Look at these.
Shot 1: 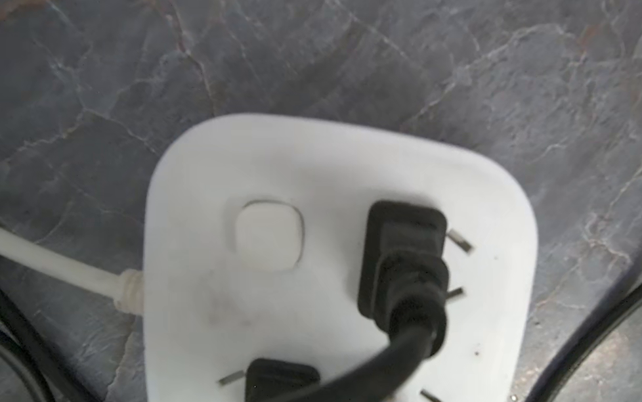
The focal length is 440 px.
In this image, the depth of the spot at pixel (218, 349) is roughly 4.4 inches.
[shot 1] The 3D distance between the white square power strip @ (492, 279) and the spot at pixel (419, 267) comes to 1.0 inches.
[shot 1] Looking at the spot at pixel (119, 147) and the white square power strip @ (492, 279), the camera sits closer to the white square power strip @ (492, 279).
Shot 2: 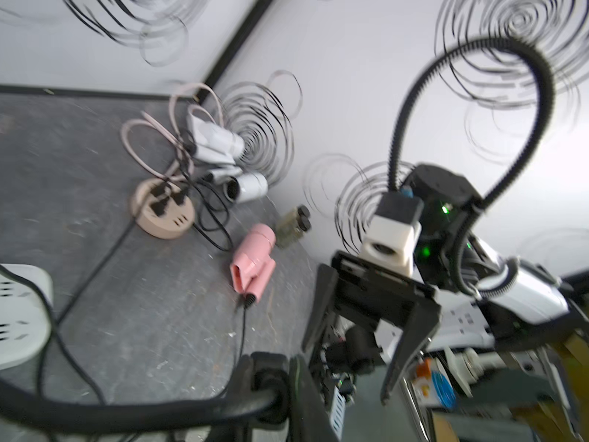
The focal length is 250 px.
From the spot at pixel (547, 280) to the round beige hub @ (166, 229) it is 23.5 inches.
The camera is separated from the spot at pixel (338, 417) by 21.1 inches.
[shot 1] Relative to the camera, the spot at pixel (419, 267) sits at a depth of 3.6 inches.
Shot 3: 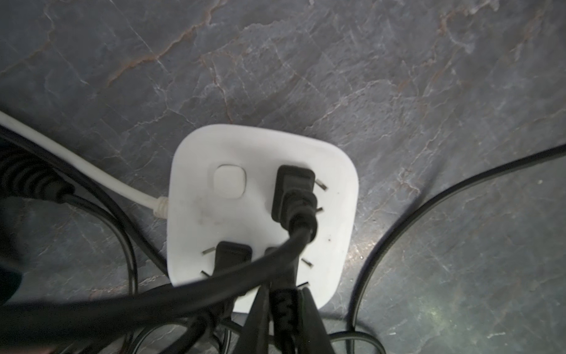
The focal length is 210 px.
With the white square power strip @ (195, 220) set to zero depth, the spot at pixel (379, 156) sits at 1.1 inches.
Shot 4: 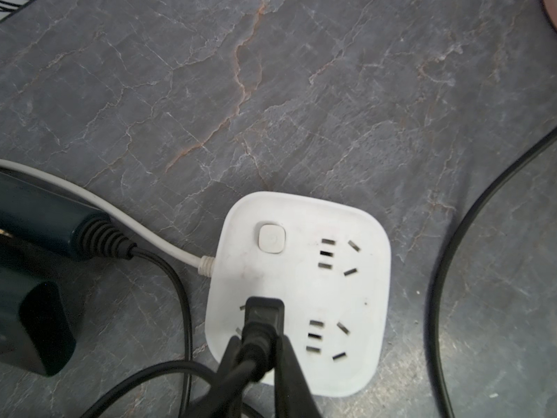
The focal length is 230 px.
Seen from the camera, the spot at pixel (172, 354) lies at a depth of 5.9 inches.
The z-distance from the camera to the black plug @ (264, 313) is 4.0 inches.
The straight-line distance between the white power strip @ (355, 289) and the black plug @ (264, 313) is 2.2 inches.
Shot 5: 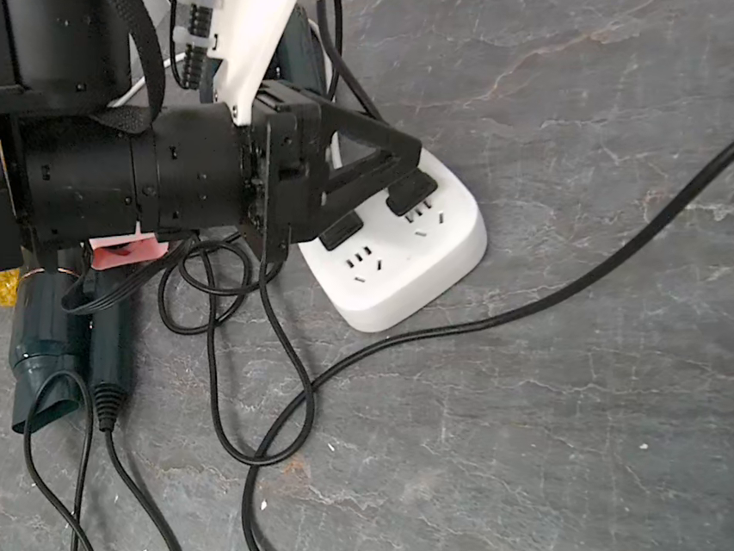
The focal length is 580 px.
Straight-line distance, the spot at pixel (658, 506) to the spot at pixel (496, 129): 9.3 inches.
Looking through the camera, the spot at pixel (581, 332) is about 13.0 inches away.
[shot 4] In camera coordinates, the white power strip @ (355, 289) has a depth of 5.2 inches.
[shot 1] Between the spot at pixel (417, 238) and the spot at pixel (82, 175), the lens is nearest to the spot at pixel (417, 238).
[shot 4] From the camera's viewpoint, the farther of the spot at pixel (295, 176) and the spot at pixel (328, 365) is the spot at pixel (295, 176).
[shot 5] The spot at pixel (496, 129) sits 16.6 inches from the camera.
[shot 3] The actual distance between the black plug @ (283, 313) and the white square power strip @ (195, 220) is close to 2.4 inches.
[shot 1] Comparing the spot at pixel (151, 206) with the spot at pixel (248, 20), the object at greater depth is the spot at pixel (248, 20).
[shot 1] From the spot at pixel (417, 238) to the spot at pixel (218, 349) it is 2.2 inches.
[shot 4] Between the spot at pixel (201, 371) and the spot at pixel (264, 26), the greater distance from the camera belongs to the spot at pixel (264, 26).
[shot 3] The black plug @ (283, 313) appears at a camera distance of 3.0 inches.
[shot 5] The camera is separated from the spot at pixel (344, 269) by 14.5 inches.
